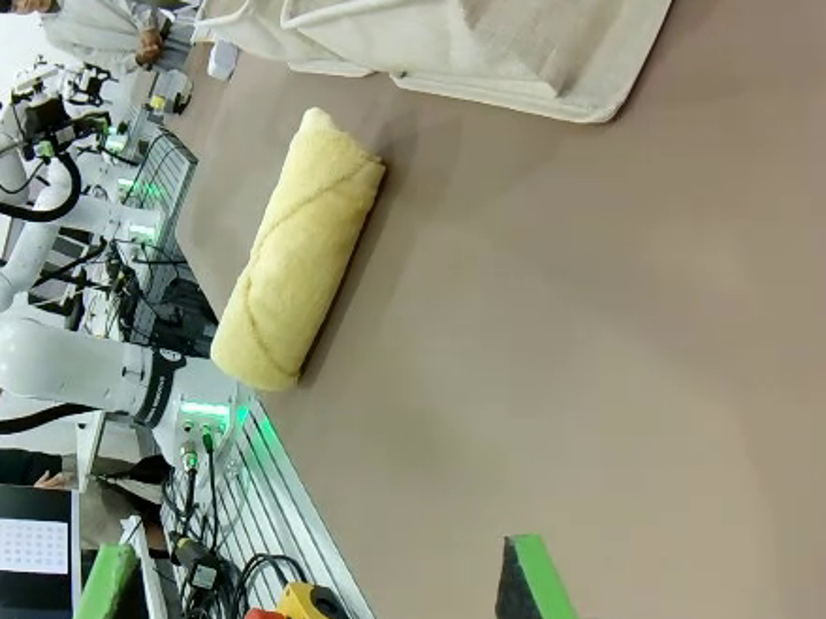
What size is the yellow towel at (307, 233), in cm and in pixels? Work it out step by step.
Real size: about 21.7 cm
Endpoints: (247, 384), (347, 135)
Apparent size = sqrt((347 - 247)^2 + (384 - 135)^2) = 268 px
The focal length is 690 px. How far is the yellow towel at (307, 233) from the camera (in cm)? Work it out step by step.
Depth = focal length * real size / apparent size = 690 * 21.7 / 268 = 55.9 cm
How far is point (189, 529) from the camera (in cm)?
114.3
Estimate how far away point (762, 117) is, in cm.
24.1
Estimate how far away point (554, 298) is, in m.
0.34
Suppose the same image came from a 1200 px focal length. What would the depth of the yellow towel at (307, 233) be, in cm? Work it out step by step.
Depth = focal length * real size / apparent size = 1200 * 21.7 / 268 = 97.2 cm
